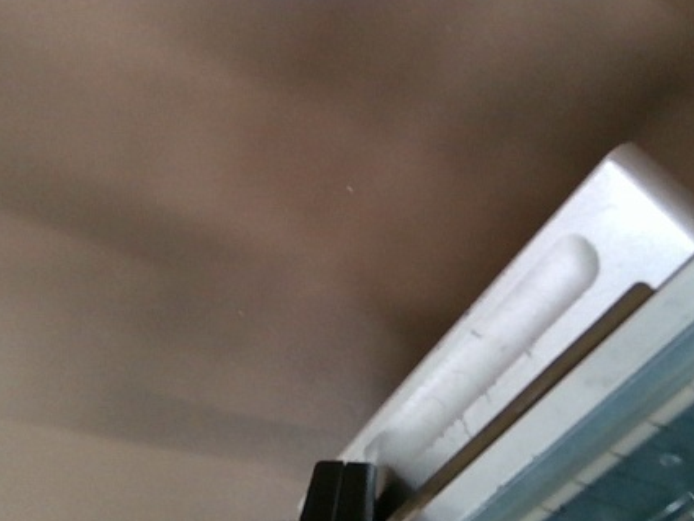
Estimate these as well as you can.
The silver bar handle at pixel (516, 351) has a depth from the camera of 16.8 cm.
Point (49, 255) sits 23.4 cm from the camera.
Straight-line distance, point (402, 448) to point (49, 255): 14.4 cm.
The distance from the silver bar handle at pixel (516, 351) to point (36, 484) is 25.9 cm.
